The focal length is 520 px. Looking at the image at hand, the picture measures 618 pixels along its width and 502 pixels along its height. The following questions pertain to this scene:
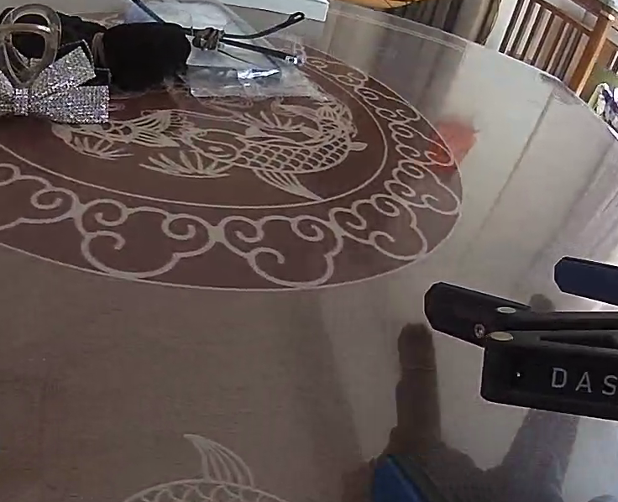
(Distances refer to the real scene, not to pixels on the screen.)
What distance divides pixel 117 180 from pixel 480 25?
8.553ft

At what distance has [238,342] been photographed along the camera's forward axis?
6.89 inches

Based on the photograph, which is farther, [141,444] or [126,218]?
[126,218]

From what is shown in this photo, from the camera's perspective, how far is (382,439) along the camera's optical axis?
0.541ft

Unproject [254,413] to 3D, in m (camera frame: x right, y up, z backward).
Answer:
(-0.016, -0.051, -0.156)

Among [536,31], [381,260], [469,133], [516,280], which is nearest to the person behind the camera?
[381,260]

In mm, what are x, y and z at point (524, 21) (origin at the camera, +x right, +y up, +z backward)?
(1080, 1069, -2129)

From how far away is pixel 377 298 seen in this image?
0.215m

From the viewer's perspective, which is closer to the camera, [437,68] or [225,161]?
[225,161]

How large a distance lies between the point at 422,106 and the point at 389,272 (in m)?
0.228

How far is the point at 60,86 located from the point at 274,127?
0.124 meters

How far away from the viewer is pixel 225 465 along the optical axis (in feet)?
0.457

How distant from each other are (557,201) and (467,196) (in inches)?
4.37

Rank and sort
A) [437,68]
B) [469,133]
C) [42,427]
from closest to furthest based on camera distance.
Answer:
[42,427] < [469,133] < [437,68]

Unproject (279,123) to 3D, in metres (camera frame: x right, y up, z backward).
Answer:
(-0.015, 0.076, -0.305)

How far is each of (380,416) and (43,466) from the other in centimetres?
11.1

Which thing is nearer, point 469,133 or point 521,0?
point 469,133

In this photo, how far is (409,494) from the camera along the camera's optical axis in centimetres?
9.8

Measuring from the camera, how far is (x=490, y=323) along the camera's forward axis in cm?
17.7

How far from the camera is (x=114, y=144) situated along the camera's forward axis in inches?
9.44

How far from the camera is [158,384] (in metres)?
0.151

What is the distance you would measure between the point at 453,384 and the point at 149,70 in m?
0.232

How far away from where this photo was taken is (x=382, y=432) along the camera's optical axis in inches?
6.56
